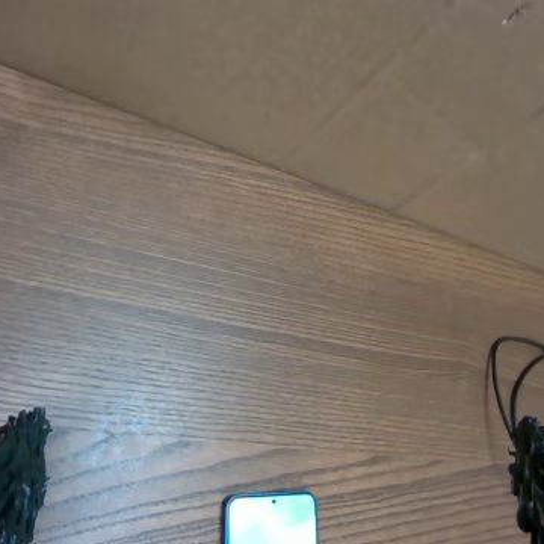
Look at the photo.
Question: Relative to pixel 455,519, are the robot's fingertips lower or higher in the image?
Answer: Higher

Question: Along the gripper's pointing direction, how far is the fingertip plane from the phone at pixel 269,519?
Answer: 167 millimeters

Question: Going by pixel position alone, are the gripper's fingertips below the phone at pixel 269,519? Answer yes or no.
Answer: No

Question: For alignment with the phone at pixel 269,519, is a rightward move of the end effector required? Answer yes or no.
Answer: No

